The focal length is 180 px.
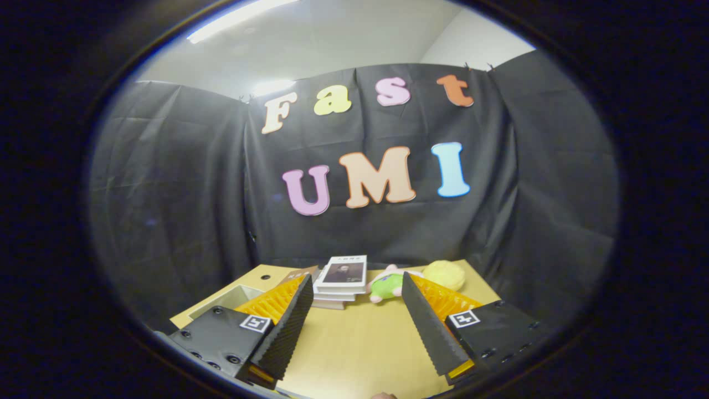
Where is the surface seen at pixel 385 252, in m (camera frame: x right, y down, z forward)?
(0.150, 0.295, 0.972)

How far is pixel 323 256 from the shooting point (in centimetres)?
105.9

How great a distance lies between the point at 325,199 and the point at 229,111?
1104 millimetres

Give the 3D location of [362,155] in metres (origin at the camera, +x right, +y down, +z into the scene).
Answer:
(0.020, -0.313, 0.937)

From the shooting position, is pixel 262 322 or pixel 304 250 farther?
pixel 304 250

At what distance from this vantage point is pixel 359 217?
38.80 inches

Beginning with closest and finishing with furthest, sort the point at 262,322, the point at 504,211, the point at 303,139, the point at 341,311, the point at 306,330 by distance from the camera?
the point at 262,322 < the point at 306,330 < the point at 341,311 < the point at 504,211 < the point at 303,139

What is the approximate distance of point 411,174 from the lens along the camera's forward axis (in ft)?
2.94

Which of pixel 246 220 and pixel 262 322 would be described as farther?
pixel 246 220

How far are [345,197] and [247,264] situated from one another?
846mm

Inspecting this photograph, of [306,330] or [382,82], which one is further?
[382,82]

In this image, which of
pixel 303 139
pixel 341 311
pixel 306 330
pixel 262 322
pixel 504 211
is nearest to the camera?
pixel 262 322

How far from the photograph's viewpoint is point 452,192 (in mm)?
850

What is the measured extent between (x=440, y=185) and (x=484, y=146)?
0.39m

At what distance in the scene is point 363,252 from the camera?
1.00 meters

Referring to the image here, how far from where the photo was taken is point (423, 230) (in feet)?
2.96

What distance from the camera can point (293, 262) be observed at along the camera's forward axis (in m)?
1.08

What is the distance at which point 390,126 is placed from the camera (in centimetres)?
89.2

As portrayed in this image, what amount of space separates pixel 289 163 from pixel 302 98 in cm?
53.9

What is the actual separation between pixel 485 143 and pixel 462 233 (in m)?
0.59

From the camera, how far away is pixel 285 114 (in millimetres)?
1017

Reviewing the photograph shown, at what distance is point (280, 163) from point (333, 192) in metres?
0.42

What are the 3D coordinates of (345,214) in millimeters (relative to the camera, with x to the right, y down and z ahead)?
(-74, 52, 1002)
